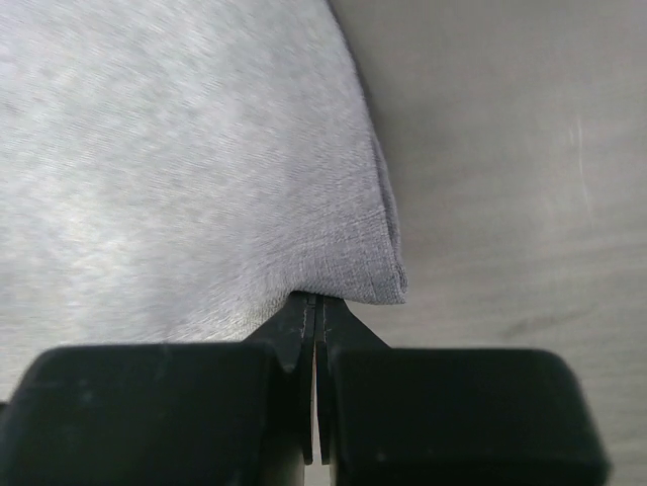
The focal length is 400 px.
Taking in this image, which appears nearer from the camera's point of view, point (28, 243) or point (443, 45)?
point (443, 45)

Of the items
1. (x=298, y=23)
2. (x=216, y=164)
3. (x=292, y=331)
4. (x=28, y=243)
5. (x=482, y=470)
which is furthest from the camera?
(x=28, y=243)

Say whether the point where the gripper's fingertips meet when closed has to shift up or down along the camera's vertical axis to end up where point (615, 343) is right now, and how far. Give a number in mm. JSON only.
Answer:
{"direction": "down", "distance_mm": 23}

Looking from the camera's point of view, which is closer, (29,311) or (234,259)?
(234,259)

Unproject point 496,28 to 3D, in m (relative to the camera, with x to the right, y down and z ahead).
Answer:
(0.057, -0.071, 0.130)

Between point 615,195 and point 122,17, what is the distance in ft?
0.630

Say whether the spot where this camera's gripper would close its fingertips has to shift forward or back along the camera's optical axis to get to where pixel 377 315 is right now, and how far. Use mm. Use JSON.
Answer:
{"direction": "forward", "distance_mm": 30}

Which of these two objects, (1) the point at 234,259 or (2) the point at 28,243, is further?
(2) the point at 28,243

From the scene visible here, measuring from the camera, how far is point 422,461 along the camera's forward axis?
0.030 metres

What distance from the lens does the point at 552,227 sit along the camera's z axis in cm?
14.8

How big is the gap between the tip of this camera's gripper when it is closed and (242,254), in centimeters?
3.6

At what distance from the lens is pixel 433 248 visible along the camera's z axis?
0.162 metres

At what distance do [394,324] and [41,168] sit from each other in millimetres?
171

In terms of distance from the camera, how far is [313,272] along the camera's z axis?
0.145 meters

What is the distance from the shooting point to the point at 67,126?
0.165 metres

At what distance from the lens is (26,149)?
171mm

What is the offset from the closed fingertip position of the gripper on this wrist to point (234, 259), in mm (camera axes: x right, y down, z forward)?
(-35, -11, 15)

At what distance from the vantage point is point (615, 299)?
0.499ft

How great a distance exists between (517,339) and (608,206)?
64 millimetres

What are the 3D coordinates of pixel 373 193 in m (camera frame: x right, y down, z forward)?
(0.017, -0.017, 0.141)

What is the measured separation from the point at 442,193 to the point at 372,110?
41mm

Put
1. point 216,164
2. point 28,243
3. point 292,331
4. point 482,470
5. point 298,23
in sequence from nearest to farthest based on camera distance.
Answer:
point 482,470 → point 292,331 → point 298,23 → point 216,164 → point 28,243

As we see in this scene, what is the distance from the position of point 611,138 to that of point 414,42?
2.94 inches

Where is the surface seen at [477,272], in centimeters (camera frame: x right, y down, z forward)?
(6.2, 1.2, 16.1)

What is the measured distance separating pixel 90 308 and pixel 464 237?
0.176 m

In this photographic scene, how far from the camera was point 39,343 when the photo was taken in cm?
20.5

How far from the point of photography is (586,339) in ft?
0.527
